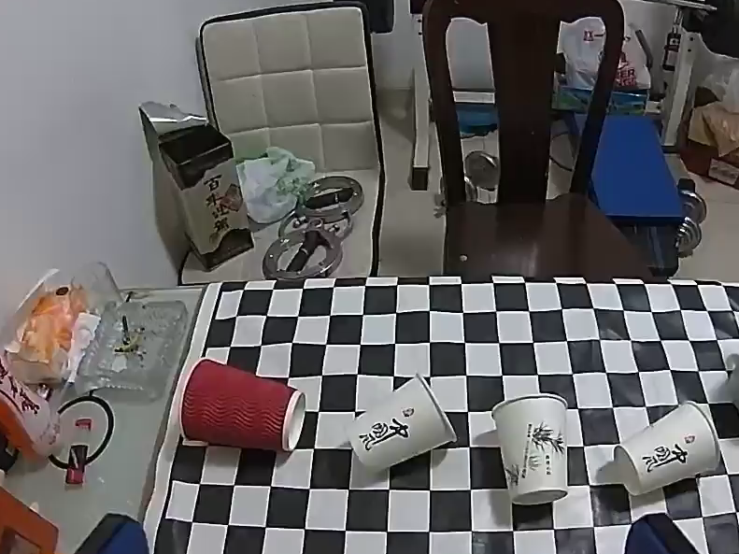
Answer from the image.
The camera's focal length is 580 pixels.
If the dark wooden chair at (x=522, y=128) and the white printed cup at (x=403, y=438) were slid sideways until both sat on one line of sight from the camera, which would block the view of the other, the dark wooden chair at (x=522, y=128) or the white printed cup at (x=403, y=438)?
The white printed cup.
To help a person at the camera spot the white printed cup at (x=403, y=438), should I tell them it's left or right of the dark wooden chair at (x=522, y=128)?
Left.
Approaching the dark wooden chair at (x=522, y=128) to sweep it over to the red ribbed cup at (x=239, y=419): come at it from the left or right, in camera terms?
Right.
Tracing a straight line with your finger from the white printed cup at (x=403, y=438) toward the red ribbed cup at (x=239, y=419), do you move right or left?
Left.
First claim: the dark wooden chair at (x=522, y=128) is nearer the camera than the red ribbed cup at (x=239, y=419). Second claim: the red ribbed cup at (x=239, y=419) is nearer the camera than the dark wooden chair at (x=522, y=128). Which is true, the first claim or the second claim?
The second claim.
